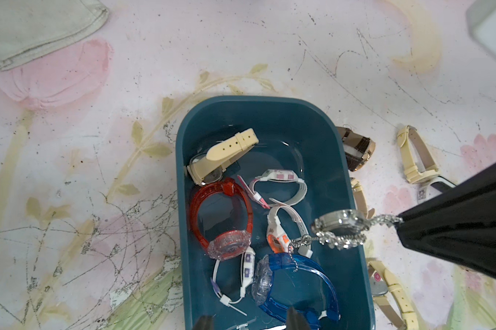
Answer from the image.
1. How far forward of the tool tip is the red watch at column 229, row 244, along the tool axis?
113 mm
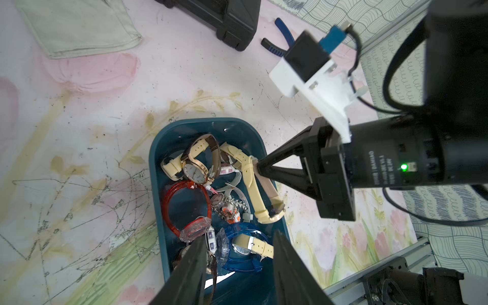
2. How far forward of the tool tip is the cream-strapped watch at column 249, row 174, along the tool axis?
113 mm
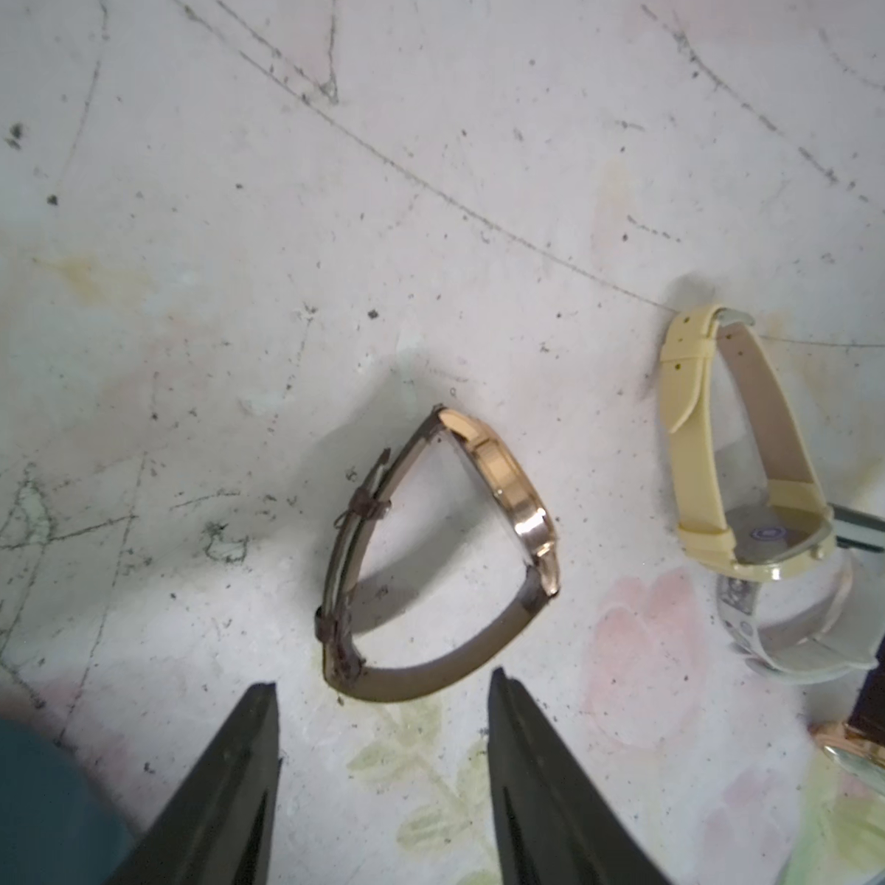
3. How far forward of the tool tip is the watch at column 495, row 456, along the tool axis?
53 mm
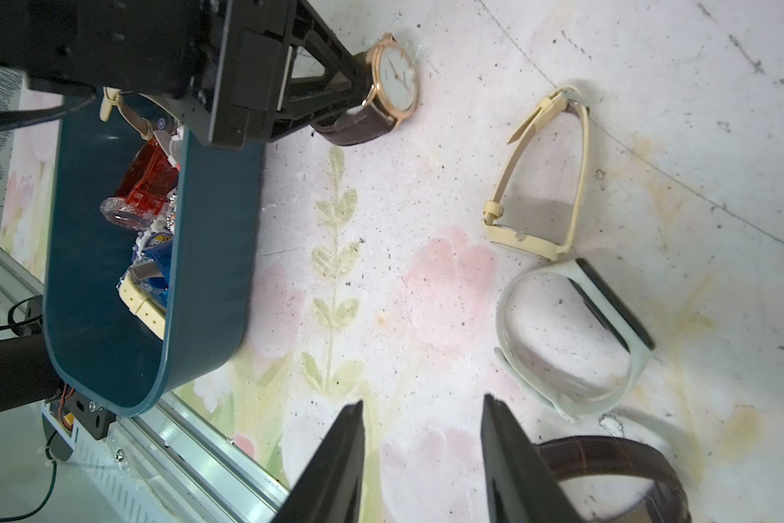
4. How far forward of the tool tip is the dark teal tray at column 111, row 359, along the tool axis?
118 mm
